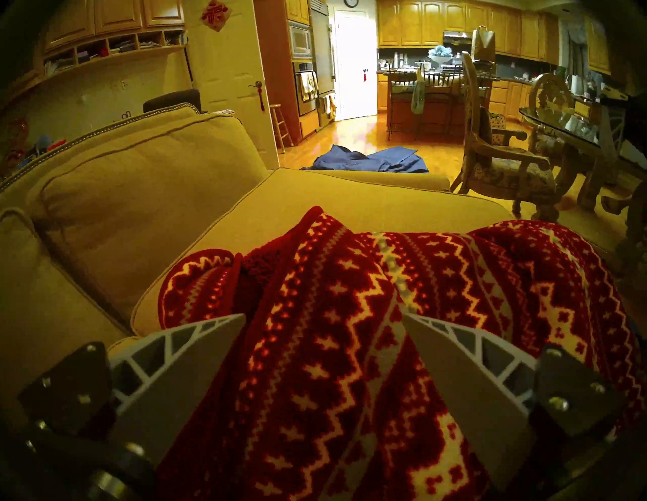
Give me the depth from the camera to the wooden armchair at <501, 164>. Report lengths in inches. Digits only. 47.8
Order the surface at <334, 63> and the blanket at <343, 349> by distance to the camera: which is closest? blanket at <343, 349>
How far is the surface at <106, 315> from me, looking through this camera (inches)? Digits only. 14.4
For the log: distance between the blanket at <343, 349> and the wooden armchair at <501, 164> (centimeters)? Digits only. 153.4
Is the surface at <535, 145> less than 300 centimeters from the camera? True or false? True.
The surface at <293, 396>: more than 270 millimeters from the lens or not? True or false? False.
